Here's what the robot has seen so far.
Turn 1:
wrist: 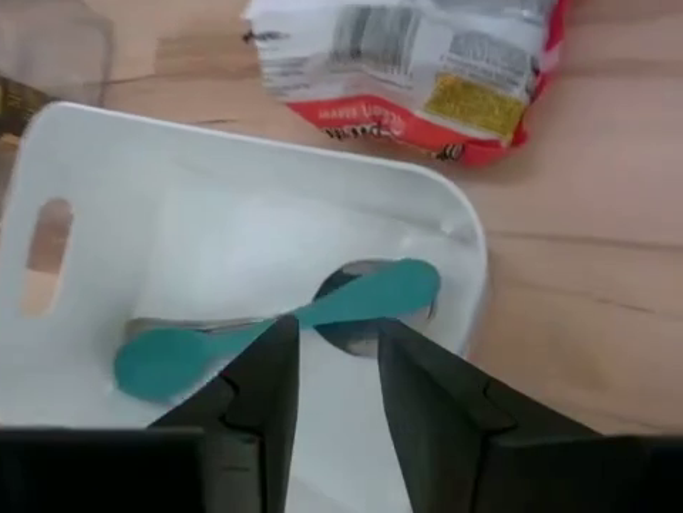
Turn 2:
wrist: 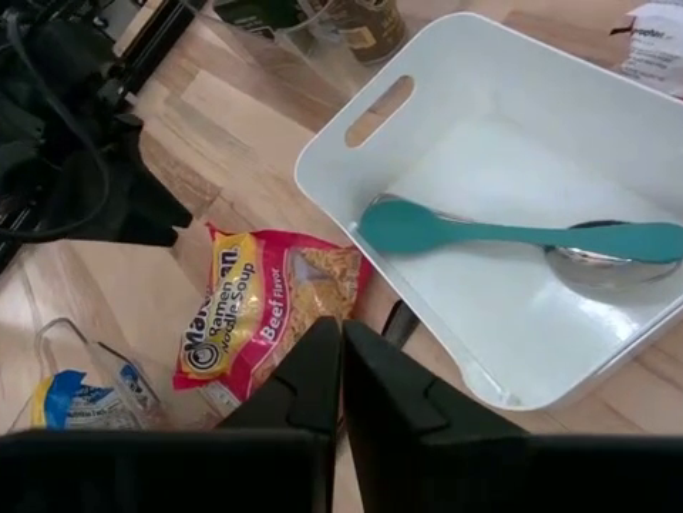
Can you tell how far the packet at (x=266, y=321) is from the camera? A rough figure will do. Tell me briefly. I'd say 29 cm.
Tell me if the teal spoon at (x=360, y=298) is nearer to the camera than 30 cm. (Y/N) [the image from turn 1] Y
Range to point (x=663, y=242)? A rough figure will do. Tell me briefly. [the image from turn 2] Somewhere near 23 cm.
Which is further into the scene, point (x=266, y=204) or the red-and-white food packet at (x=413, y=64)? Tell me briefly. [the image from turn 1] Point (x=266, y=204), by depth.
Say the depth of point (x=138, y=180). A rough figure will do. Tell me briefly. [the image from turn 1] Approximately 22 cm.
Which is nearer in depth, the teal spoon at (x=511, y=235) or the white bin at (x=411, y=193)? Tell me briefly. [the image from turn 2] the teal spoon
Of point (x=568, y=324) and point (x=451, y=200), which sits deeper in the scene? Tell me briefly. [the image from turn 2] It would be point (x=451, y=200).
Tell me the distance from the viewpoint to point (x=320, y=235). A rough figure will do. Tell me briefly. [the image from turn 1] Roughly 21 cm from the viewpoint.
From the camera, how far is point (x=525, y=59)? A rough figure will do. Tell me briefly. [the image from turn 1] I'd estimate 16 cm.
